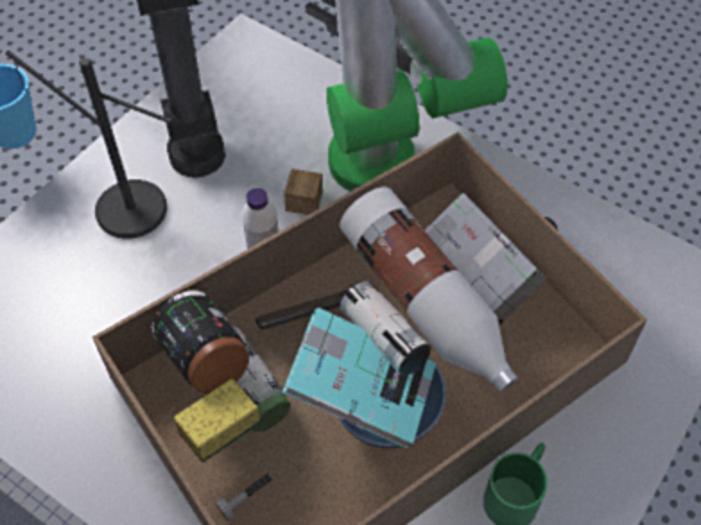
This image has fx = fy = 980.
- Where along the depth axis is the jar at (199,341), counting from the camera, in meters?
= 1.22
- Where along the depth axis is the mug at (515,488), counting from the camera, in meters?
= 1.28
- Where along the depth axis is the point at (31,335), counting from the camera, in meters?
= 1.41
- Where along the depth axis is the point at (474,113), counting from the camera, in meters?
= 2.59
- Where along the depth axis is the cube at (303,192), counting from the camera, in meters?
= 1.48
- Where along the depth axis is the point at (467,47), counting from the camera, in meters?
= 1.44
